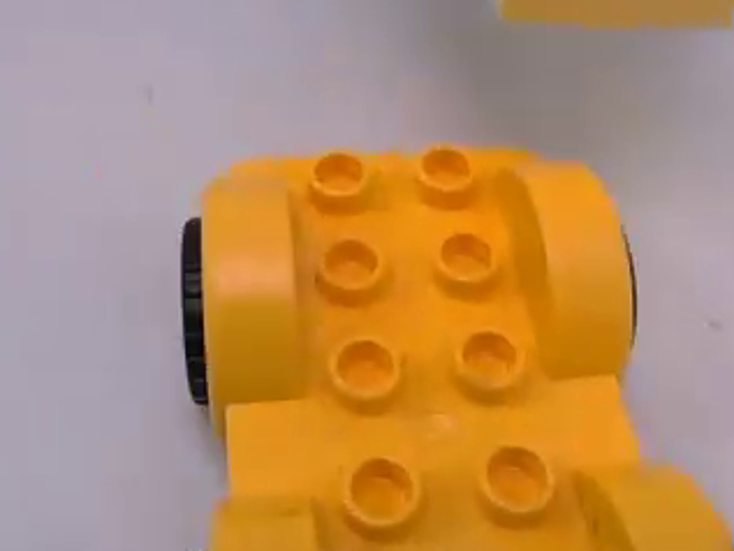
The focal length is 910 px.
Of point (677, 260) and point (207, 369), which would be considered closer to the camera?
point (207, 369)

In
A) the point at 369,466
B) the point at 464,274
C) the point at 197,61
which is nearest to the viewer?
the point at 369,466

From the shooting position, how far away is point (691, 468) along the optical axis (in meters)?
0.136

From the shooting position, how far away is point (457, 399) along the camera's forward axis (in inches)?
4.62

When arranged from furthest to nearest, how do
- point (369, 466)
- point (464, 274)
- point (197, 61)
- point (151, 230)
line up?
point (197, 61) → point (151, 230) → point (464, 274) → point (369, 466)

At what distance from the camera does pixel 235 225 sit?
0.392 ft

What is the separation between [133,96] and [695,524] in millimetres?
126

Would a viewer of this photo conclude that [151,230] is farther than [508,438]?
Yes

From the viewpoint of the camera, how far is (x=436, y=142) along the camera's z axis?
171 mm

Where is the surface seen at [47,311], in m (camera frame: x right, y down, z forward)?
(-0.051, 0.006, 0.145)

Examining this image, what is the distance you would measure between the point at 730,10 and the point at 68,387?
10.9cm

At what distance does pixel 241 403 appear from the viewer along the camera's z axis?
0.117m

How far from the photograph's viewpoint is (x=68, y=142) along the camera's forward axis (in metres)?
0.166

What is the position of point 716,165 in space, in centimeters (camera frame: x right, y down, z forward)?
(6.7, -2.1, 17.2)

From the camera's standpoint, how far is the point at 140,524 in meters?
0.127

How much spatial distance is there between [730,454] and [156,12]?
0.138 metres

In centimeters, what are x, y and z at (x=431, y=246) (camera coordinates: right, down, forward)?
(0.9, -0.4, 13.0)

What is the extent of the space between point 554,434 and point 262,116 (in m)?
0.087

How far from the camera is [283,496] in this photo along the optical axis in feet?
0.355

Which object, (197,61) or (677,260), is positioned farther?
(197,61)

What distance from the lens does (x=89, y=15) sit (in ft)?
0.611

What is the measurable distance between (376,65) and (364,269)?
6.9 cm

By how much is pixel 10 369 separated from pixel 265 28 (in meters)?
0.088
